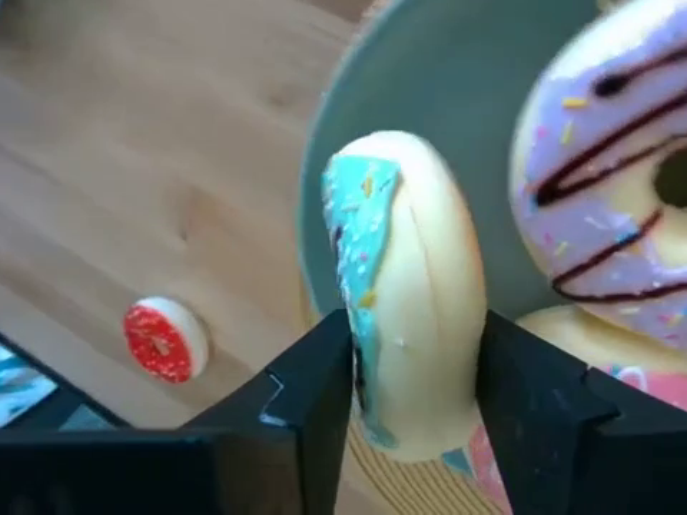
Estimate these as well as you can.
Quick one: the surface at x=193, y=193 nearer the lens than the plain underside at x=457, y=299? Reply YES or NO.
NO

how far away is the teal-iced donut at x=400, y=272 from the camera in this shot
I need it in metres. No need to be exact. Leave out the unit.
0.09

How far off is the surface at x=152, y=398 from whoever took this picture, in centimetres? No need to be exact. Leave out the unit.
31

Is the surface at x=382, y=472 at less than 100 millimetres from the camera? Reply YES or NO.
NO

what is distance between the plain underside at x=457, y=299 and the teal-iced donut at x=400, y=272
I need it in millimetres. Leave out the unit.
12

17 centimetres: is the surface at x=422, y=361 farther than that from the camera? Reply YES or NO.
NO

